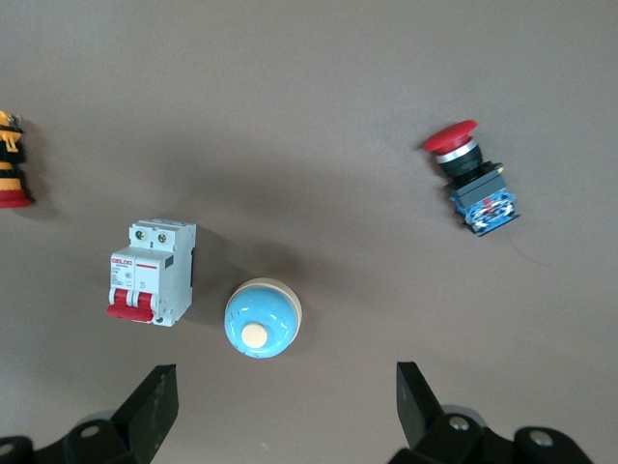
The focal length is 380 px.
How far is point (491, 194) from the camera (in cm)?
26.1
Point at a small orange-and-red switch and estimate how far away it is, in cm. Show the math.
Location: (13, 163)
Opposite edges: (16, 116), (16, 207)
Size in the image = 207 - 116 = 91 px
Real size ≈ 7.5 cm
Depth = focal length · real size / size in the image = 380 · 7.5 / 91 = 31.3 cm
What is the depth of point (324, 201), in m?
0.300
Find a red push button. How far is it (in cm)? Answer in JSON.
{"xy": [469, 180], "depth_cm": 26.5}
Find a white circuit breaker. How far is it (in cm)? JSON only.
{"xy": [154, 270], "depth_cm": 25.4}
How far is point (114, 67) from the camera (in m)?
0.291
